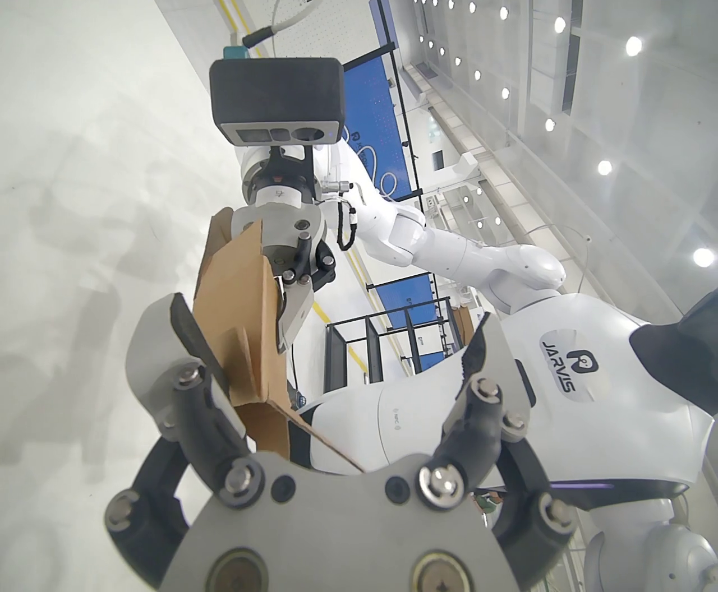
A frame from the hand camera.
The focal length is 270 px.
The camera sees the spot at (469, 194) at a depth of 567.1 cm.
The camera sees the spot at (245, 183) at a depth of 23.8 cm.
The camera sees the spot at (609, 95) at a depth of 281.1 cm.
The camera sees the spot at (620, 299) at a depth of 350.8 cm.
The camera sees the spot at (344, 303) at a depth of 308.2 cm.
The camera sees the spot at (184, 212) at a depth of 37.3 cm.
